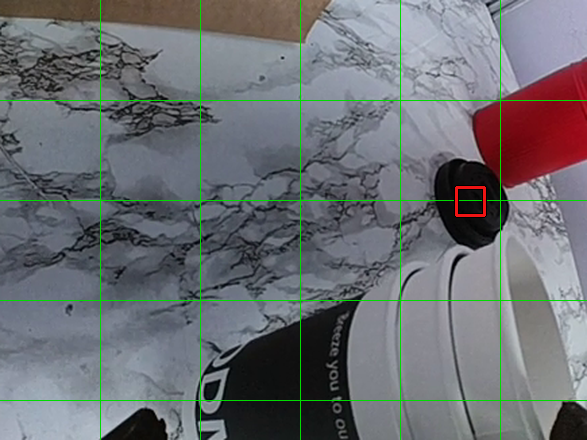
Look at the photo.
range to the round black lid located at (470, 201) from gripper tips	0.33 metres
